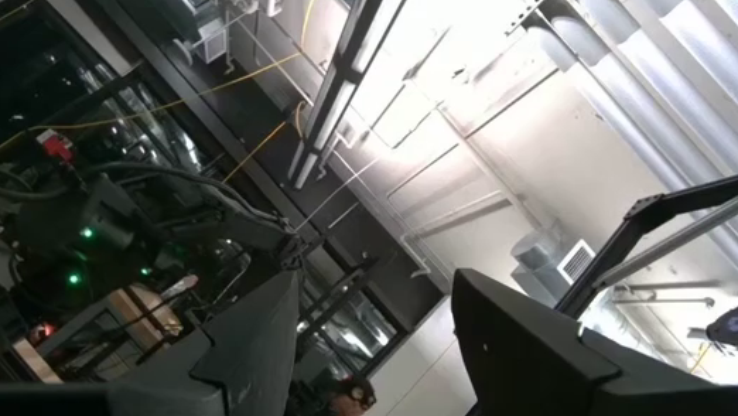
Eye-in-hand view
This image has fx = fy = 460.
1. I want to know how far pixel column 714, row 310 is from the camera.
2.60 metres.
2. If I'm looking through this camera, how far away is pixel column 6, row 58?
3.95 metres.
3. Is it pixel column 50, row 242 or pixel column 222, row 321 that's farther from the camera?
Pixel column 50, row 242.
4. Please tell me whether pixel column 381, row 167 or pixel column 410, row 94 is farther from the camera.
Pixel column 381, row 167.
5. please estimate depth for pixel column 379, row 237
4.75 metres.
6. How much distance lies between pixel column 50, row 242 and pixel column 6, row 58, point to point?
4.92 metres.
